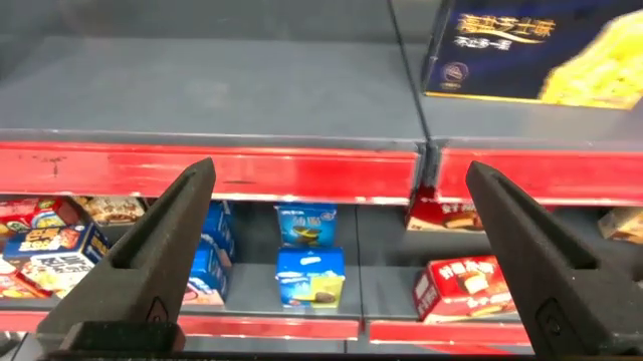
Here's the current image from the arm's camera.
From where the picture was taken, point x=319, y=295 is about 53.1 cm away.
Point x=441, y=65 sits 24.8 cm from the camera.
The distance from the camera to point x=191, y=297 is 53.9 cm.
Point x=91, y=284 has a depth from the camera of 7.1 cm.
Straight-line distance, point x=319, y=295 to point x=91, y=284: 49.1 cm.
